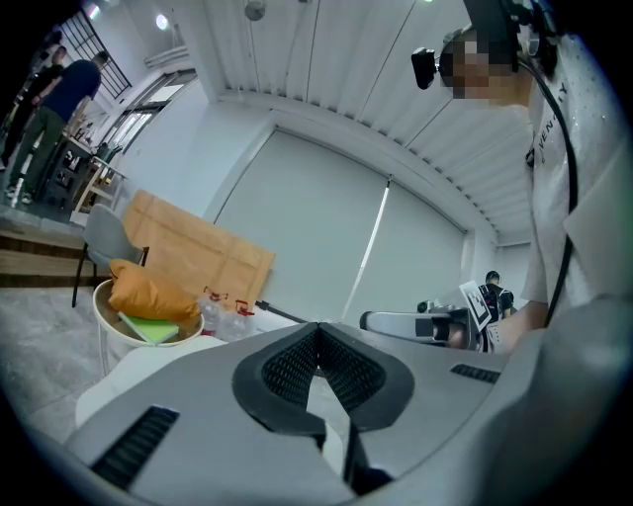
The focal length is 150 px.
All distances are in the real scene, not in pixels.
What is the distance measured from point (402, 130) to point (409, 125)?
143mm

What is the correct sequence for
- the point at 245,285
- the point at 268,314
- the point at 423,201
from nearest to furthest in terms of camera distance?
the point at 245,285 < the point at 268,314 < the point at 423,201

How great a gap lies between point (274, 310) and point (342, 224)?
1277 mm

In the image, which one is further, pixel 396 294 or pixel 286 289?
pixel 396 294

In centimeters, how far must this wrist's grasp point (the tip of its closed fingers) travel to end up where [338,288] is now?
163.2

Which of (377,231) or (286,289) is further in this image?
(377,231)

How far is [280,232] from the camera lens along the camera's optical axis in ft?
5.44

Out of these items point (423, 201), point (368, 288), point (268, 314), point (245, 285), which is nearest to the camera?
point (245, 285)

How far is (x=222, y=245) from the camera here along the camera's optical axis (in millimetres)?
1313

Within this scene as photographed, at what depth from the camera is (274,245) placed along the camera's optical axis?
5.358 ft

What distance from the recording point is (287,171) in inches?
69.29

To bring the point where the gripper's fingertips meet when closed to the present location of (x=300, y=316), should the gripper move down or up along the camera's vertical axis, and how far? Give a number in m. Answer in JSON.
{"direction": "down", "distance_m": 0.694}

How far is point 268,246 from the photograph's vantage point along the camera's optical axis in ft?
5.33

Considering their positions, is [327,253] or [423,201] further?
[423,201]

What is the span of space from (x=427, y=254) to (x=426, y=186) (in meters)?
1.03

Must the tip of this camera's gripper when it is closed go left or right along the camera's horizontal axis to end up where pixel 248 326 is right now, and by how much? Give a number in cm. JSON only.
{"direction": "left", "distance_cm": 54.9}

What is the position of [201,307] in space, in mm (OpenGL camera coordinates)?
(-911, -460, -971)

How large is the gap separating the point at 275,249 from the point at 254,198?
0.68m

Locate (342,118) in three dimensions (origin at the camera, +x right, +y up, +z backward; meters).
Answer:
(0.363, 1.807, -1.630)

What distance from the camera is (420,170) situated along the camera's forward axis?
67.91 inches

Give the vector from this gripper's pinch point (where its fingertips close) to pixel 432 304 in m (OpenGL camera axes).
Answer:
(0.173, -0.032, -0.080)

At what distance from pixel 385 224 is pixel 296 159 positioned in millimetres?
1464

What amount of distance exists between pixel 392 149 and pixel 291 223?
1.70 m

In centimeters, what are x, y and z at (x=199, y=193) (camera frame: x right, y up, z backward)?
(-132.0, 64.5, -137.7)

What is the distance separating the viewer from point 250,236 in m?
1.61

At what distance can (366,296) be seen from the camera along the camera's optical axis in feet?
5.60

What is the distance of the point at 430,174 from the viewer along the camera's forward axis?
174.8 cm
